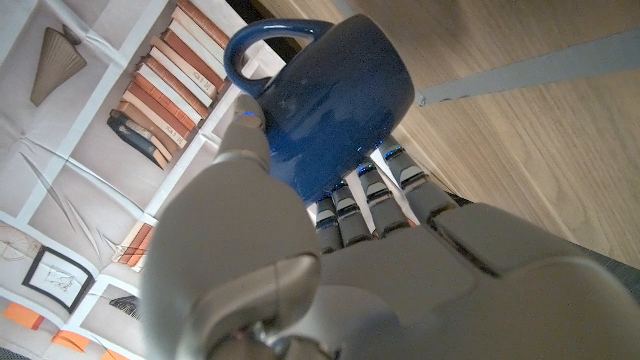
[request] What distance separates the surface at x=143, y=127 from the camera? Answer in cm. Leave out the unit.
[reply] 41.5
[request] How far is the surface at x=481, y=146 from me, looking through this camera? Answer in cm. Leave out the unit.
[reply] 23.0
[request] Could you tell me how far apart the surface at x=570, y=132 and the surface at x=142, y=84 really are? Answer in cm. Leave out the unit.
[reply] 55.7
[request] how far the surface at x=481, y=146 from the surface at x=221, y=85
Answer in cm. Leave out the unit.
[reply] 40.5
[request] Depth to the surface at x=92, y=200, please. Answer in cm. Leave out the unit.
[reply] 43.4
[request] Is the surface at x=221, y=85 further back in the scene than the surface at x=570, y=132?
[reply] Yep
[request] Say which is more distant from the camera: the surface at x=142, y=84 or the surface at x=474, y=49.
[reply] surface at x=142, y=84
